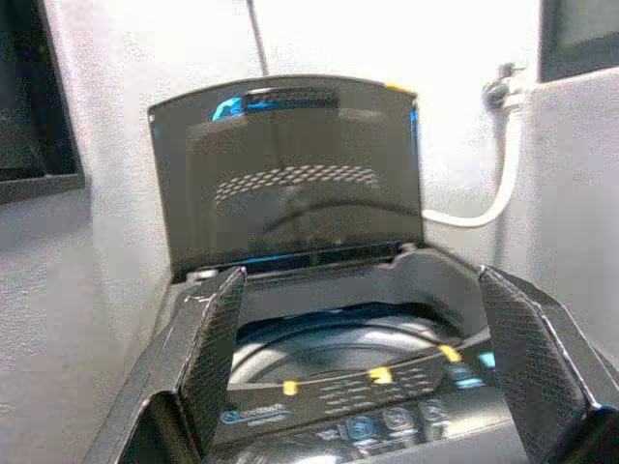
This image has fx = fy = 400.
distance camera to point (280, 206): 59 cm
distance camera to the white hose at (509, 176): 77 cm
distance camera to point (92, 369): 62 cm
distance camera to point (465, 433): 29 cm
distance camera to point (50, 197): 57 cm
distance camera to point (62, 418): 54 cm
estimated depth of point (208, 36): 66 cm
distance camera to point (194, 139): 56 cm
